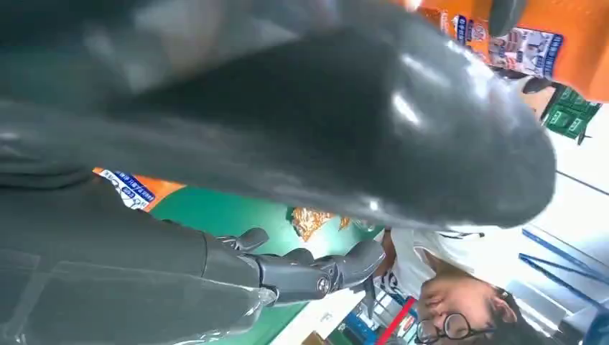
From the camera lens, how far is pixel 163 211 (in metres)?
0.33

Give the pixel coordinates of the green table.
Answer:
(215, 211)
